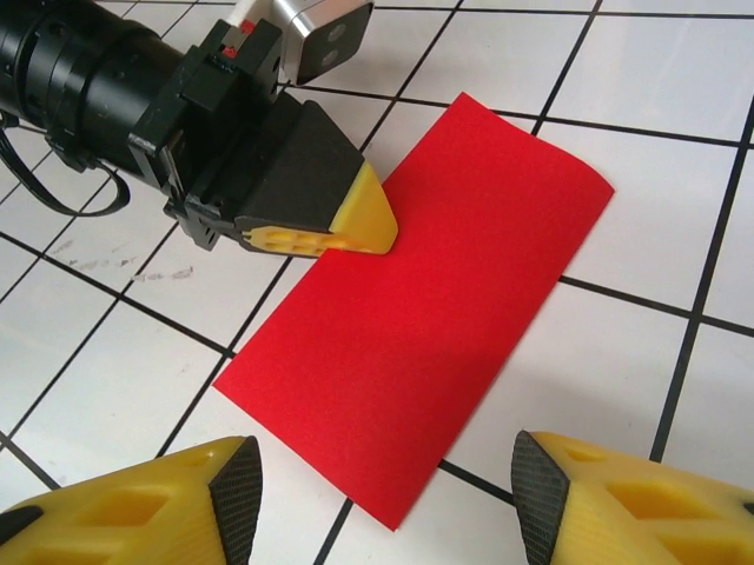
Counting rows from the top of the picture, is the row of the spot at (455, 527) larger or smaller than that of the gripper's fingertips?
larger

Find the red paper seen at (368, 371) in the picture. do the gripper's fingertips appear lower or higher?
lower

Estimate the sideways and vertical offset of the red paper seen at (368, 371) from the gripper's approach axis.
left 0.2 inches, down 2.1 inches

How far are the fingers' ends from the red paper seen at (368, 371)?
4.4 inches

